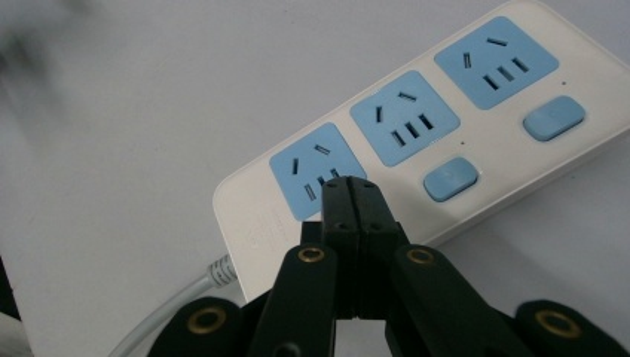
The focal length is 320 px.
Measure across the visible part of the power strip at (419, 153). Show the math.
True size: about 7.0 cm
Endpoints: (377, 84), (464, 228)
Size in the image = sqrt((464 - 377)^2 + (228 - 84)^2) = 168 px
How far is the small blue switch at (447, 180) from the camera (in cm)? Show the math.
True size: about 1.9 cm
Endpoints: (428, 192), (473, 165)
Size in the image = sqrt((473 - 428)^2 + (192 - 165)^2) = 52 px
Distance from the camera = focal length * true size / size in the image = 320 * 1.9 / 52 = 11.7 cm
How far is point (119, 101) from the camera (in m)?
0.241
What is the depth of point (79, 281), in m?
0.197
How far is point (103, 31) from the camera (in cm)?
28.1
